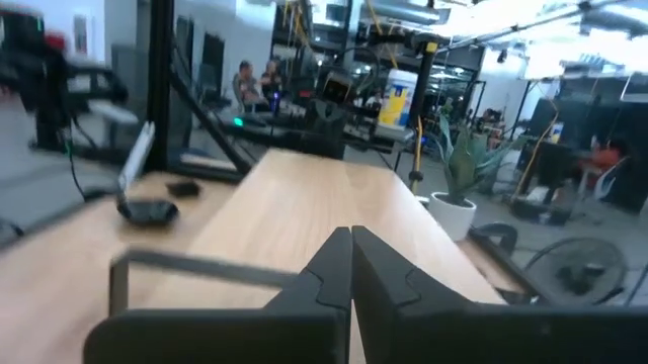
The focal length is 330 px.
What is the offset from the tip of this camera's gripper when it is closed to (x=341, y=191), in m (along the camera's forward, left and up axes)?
(0.242, -0.011, 0.011)

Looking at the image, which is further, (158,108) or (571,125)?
(571,125)

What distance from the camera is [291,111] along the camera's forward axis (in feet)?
1.988

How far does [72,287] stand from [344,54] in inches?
49.38

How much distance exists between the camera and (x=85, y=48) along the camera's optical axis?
15.124ft

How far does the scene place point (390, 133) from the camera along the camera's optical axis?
3.576 feet

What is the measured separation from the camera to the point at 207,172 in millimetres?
760

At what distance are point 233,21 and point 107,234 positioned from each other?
16.317ft

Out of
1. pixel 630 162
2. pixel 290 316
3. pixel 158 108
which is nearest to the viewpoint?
pixel 290 316

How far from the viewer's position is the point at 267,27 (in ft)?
14.768

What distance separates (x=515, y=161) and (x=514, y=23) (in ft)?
6.019

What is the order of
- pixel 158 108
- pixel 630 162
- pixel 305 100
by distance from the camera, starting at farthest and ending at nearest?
pixel 630 162
pixel 158 108
pixel 305 100

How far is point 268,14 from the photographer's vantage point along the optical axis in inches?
175.10

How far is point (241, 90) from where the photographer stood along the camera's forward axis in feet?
15.691

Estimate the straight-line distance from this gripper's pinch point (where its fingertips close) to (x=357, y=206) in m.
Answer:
0.206

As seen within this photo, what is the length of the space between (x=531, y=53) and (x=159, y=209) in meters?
5.095

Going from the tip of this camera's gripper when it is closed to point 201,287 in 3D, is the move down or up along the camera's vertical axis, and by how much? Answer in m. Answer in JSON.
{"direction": "down", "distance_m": 0.031}

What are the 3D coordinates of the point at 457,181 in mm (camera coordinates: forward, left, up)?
(669, -277, 7)

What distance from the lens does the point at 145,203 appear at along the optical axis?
20.30 inches

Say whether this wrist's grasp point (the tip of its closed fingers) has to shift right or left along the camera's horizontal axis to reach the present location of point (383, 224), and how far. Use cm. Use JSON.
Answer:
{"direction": "right", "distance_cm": 4.2}

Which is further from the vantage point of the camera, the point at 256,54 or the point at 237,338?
the point at 256,54

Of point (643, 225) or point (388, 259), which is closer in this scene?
point (388, 259)

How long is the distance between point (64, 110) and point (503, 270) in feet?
3.148

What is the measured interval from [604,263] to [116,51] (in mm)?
2890

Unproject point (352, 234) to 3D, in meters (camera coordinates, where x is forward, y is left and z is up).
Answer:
(0.097, -0.009, -0.015)

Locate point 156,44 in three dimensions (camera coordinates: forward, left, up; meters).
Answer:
(0.665, 0.337, 0.286)

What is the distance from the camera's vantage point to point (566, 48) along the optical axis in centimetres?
407.2
